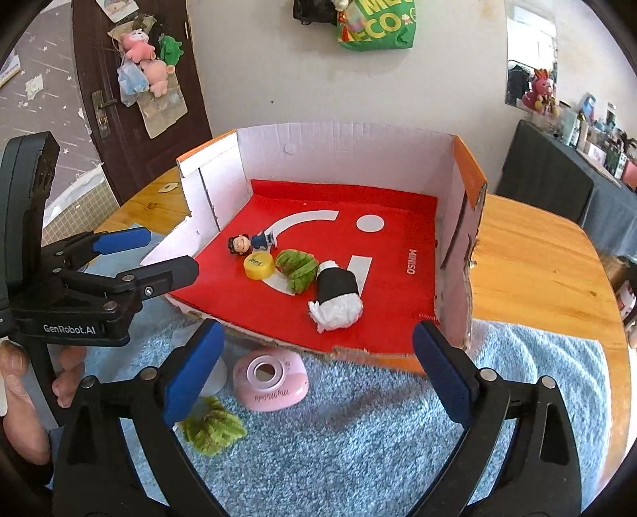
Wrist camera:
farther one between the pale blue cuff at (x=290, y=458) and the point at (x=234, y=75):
not visible
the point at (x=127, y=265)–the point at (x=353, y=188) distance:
322 mm
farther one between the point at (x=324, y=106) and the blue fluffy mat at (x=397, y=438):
the point at (x=324, y=106)
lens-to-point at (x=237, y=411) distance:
140 mm
